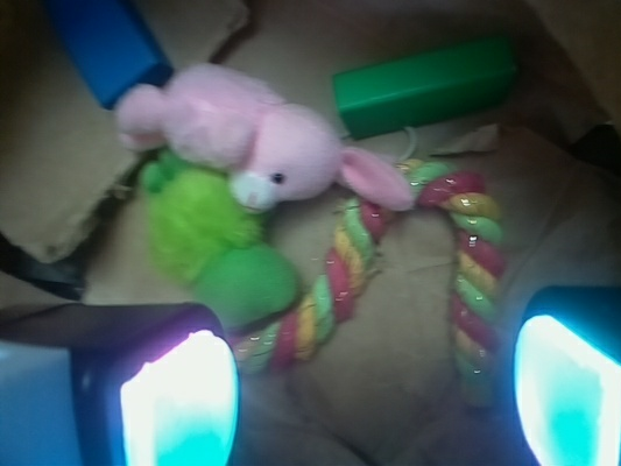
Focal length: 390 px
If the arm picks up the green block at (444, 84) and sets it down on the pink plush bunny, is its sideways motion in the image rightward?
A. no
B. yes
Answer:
A
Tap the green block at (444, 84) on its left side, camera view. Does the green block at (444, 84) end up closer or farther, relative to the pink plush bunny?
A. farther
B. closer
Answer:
A
